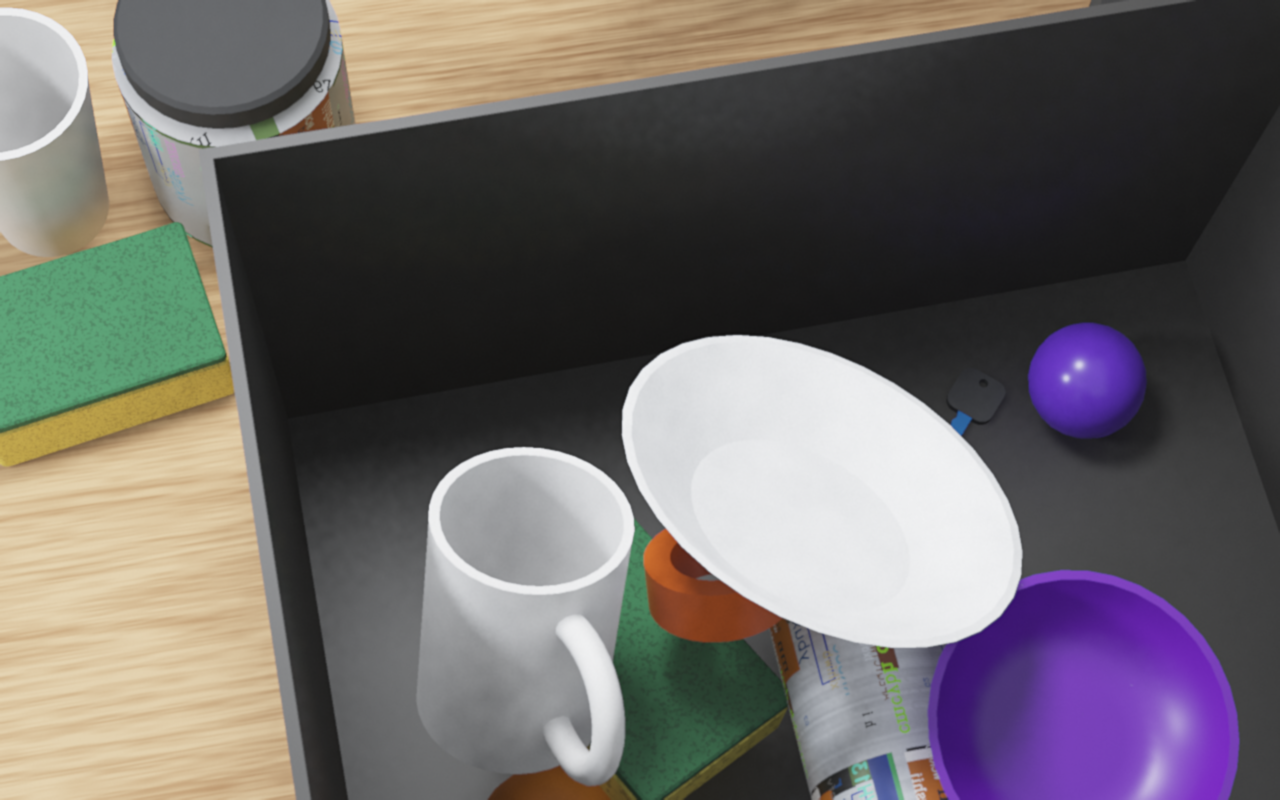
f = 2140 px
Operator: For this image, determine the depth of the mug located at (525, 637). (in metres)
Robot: The depth at the mug located at (525, 637) is 0.669 meters.
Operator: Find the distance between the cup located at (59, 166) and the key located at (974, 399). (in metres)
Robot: A string stretched from the cup located at (59, 166) to the key located at (974, 399) would measure 0.384 meters.
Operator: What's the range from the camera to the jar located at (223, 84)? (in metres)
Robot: The jar located at (223, 84) has a depth from the camera of 0.814 meters.
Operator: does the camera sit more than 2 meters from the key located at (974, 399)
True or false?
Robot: false
